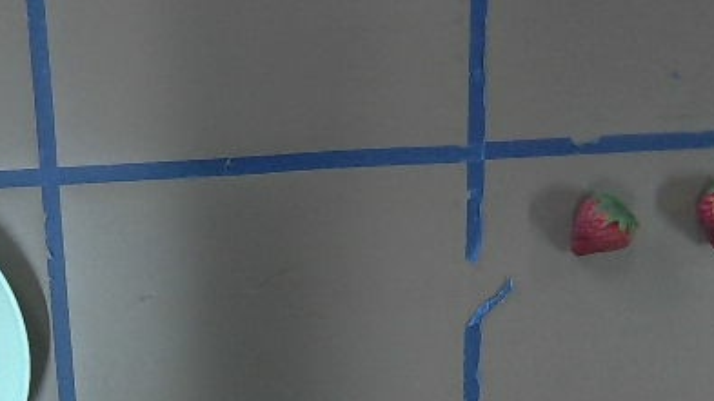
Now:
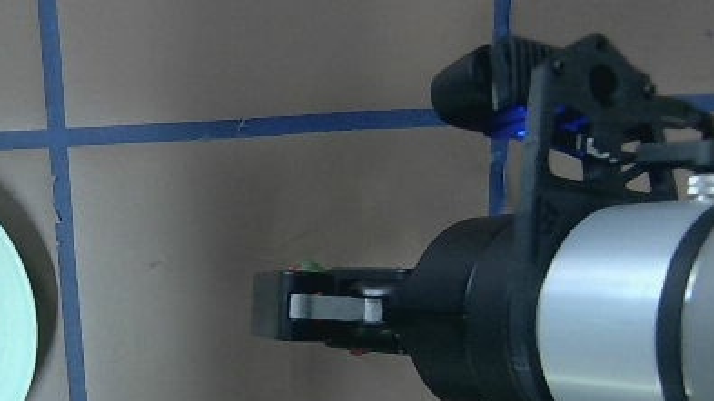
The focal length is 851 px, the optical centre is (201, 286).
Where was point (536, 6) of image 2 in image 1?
[509, 50]
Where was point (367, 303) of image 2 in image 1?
moved
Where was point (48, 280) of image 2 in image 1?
[40, 314]
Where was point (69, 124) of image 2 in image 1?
[61, 163]
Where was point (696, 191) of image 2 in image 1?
moved
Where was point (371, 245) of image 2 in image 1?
[353, 279]
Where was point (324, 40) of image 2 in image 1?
[306, 83]
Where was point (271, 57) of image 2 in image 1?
[255, 98]
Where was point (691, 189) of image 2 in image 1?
moved
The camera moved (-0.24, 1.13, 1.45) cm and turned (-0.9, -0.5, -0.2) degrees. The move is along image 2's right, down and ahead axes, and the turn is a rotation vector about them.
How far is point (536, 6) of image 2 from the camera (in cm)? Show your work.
Same point in image 1: (509, 50)
Lens distortion: small
With the camera's turn undone = (509, 50) rotated by (0.9, 0.5, 0.2) degrees = (520, 36)
Disparity in y = 36 − 6 = 30 px
Pixels from centre = 36 − 286 = -250 px
Depth = (focal length × move down − pixels from centre × move ahead) / disparity = (851 × 1.13 − (-250) × 1.45) / 30 = (961.63 − (-362.5)) / 30 = 1324.13 / 30 = 44.1 cm
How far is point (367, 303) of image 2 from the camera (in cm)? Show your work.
Same point in image 1: it moved, so can't triangulate
Estimated depth ≈ 32.3 cm
